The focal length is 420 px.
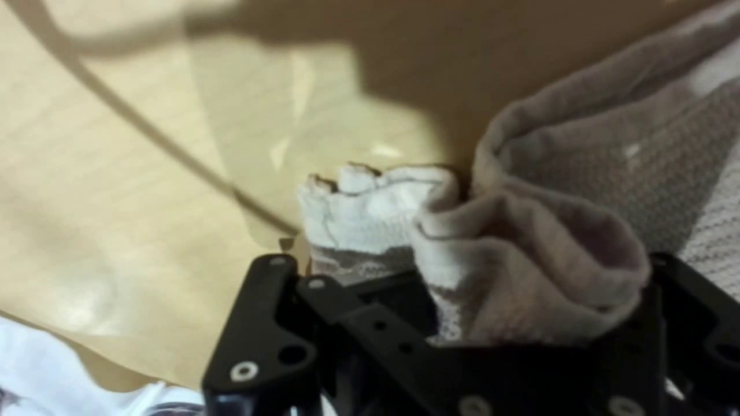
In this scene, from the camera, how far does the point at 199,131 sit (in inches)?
4.92

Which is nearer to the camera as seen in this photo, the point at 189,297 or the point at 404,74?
the point at 404,74

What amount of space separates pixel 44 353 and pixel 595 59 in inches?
10.22

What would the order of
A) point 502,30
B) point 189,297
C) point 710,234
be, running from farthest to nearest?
point 189,297 → point 710,234 → point 502,30

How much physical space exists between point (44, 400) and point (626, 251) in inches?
11.72

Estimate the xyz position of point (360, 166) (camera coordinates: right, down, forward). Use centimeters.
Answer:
(-0.4, -1.3, 12.9)

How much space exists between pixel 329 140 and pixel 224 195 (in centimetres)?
4.2

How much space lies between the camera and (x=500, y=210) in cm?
12.0

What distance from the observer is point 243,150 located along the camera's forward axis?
128 millimetres

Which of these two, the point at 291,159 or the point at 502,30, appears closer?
the point at 502,30

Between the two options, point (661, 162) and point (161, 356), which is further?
point (161, 356)

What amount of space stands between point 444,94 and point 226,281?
0.367ft

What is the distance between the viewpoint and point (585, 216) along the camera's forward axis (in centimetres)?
11.8

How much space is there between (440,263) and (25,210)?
144 millimetres

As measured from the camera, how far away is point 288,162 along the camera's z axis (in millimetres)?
131

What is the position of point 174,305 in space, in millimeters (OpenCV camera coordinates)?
(-84, 41, 180)

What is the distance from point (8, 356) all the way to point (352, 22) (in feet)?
0.773

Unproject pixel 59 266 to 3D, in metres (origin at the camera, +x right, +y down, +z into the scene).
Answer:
(-0.123, 0.022, 0.167)

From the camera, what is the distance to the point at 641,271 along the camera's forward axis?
0.109 metres

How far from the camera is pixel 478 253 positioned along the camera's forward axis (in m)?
0.119

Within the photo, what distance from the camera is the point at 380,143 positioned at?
12.4cm

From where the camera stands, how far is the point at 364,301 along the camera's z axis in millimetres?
119

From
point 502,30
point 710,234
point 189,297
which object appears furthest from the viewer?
point 189,297
